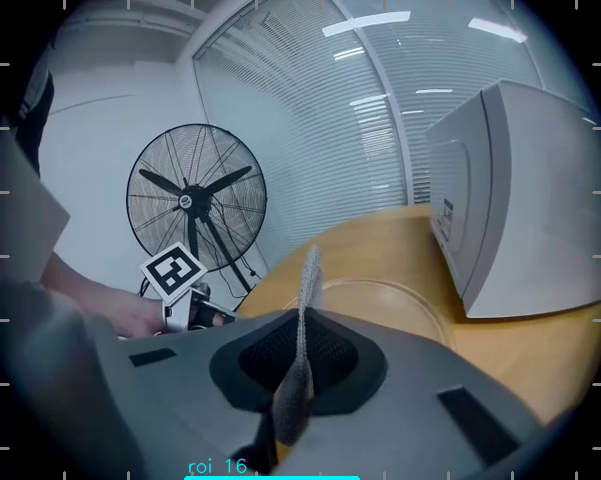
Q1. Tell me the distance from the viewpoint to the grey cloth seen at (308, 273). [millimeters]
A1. 126

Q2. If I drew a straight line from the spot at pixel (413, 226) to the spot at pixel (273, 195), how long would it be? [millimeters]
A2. 766

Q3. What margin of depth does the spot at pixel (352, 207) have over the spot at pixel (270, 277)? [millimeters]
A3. 358

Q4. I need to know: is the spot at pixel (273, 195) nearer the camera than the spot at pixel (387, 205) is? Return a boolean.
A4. False

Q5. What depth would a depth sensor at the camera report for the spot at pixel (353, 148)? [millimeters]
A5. 582

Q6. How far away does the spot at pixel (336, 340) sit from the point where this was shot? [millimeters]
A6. 65

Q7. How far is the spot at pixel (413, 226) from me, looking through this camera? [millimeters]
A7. 366

